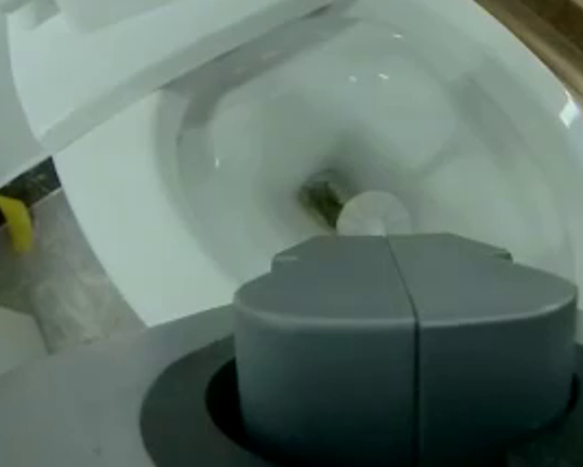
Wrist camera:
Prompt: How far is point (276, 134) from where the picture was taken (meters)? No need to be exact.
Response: 0.38 m

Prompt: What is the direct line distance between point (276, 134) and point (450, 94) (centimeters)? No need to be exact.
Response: 21 cm

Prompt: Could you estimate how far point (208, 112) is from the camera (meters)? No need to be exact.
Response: 0.34 m

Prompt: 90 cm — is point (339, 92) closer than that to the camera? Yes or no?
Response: Yes

